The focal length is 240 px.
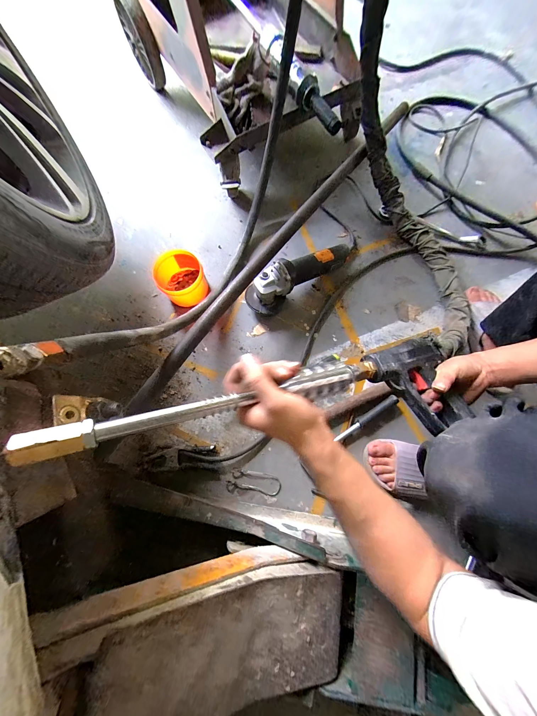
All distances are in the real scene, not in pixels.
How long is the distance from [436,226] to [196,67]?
2.117 feet

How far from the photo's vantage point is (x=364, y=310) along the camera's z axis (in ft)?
1.97

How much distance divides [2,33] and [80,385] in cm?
55.9

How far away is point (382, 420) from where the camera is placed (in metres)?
0.54

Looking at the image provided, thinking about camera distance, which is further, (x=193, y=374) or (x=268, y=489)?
(x=193, y=374)

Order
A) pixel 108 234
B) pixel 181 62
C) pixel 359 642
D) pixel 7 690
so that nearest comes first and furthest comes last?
pixel 7 690 → pixel 359 642 → pixel 108 234 → pixel 181 62

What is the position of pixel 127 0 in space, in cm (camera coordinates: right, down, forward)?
(-30.4, -77.1, 52.3)

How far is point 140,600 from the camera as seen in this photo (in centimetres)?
27.2

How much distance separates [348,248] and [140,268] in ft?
1.74

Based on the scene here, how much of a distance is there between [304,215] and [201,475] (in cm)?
59.3

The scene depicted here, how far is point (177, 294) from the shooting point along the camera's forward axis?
1.773ft

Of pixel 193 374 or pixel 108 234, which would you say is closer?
pixel 108 234

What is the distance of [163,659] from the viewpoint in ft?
0.81

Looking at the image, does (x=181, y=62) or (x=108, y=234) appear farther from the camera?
(x=181, y=62)

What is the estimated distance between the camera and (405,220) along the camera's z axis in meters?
0.60

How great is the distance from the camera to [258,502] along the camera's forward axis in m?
0.51

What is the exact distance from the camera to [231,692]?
0.28m

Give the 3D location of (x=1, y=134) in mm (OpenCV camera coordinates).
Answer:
(-329, -276, 298)

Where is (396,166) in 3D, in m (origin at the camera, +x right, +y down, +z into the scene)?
(0.345, -0.517, 0.654)

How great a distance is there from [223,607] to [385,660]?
0.24 meters

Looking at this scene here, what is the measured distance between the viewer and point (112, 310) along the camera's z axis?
0.59 metres

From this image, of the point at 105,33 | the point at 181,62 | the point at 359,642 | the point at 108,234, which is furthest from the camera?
the point at 105,33

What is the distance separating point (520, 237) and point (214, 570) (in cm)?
93.5
